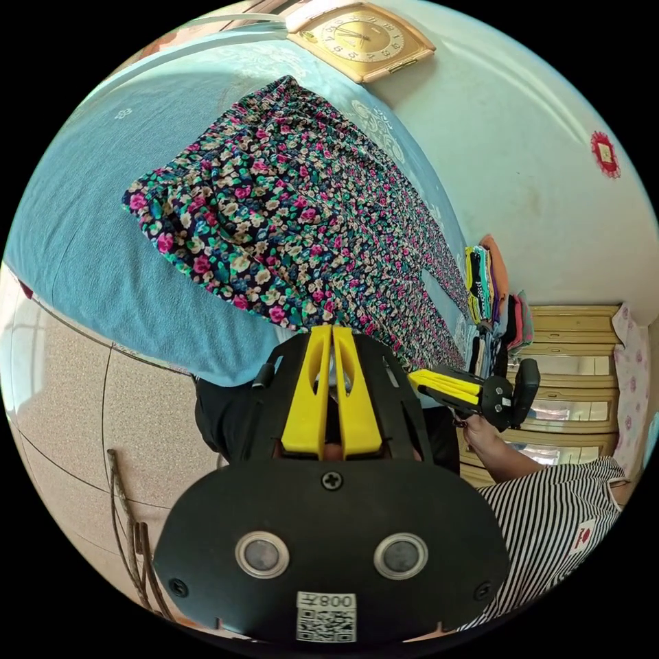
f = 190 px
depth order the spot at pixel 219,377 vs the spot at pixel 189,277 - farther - the spot at pixel 219,377
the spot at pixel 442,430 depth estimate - 49.6cm
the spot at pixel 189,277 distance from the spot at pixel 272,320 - 8.1cm
